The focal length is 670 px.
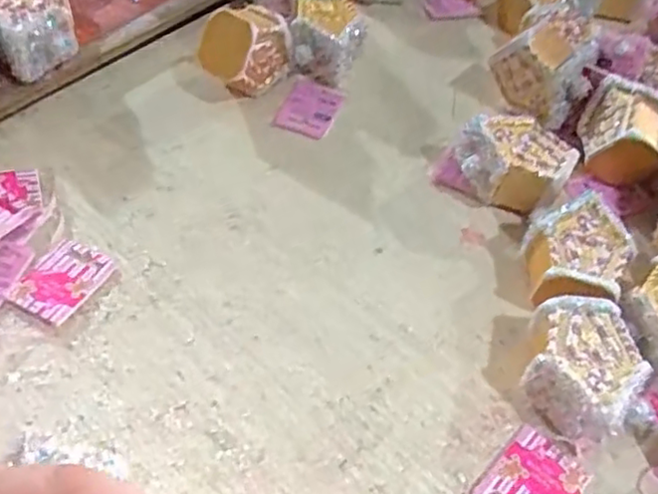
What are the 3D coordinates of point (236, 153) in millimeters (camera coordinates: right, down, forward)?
(-74, -74, 534)

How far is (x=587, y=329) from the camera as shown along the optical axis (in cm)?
40.0

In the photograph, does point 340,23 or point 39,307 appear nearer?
point 39,307

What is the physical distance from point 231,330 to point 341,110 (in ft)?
0.767

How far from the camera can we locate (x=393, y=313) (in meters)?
0.449

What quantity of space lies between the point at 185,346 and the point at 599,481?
0.851ft

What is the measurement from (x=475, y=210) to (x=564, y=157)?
0.247 feet

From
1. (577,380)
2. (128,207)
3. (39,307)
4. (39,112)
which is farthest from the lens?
(39,112)

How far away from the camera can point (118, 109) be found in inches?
21.92

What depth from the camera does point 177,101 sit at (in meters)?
0.576

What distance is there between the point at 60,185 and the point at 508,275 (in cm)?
33.2

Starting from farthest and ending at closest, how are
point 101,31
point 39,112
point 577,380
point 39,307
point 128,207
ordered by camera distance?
point 101,31
point 39,112
point 128,207
point 39,307
point 577,380

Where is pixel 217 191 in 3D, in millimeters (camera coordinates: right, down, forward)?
(-85, -42, 508)

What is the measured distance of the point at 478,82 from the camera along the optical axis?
0.615 m

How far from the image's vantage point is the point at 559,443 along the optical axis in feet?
1.295

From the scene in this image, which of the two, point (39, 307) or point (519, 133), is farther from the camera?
point (519, 133)

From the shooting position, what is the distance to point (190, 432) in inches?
15.30

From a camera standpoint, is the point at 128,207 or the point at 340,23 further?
the point at 340,23

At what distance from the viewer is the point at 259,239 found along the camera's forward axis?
0.479 meters

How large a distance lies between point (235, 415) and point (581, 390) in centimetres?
19.9

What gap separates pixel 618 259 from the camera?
437 millimetres

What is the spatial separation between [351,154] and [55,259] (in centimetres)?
23.6

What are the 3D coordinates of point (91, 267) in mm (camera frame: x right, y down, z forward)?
(-160, 14, 450)
